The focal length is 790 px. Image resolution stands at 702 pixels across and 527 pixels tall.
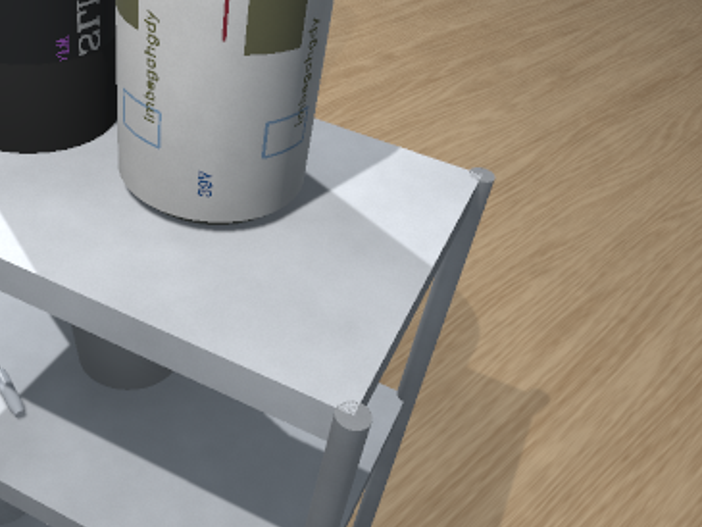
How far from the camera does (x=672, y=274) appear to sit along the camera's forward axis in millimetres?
883

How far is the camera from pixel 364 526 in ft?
1.736

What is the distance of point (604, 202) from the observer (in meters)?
0.971

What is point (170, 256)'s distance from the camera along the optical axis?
282 mm

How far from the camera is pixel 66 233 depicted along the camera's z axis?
28.2 cm

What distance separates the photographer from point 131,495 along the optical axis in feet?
1.217

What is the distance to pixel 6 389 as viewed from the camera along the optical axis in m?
0.394

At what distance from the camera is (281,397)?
250 millimetres

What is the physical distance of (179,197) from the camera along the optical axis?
0.286 m
